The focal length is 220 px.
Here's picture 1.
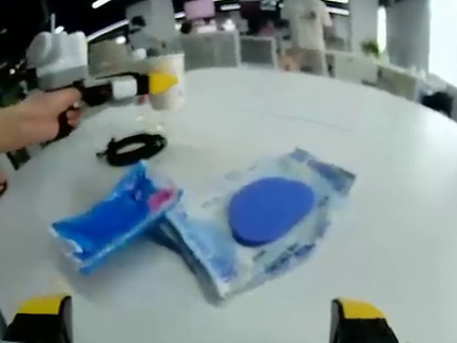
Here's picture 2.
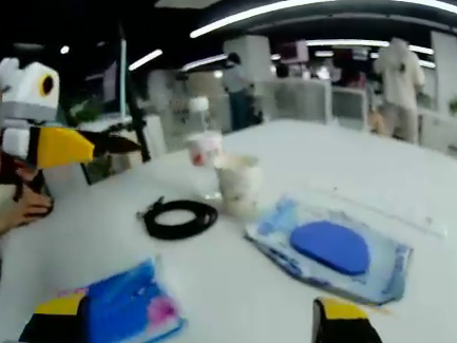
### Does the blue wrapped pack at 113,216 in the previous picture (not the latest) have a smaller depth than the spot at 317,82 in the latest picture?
Yes.

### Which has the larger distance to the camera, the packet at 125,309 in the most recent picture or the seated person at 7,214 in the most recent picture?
The seated person.

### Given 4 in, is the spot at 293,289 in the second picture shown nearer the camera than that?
No.

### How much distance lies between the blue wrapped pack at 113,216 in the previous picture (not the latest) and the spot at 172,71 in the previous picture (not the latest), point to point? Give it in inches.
8.1 in.

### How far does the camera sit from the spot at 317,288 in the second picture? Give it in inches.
7.7 in.

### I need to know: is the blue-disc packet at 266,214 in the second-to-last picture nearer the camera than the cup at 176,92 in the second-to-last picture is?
Yes.

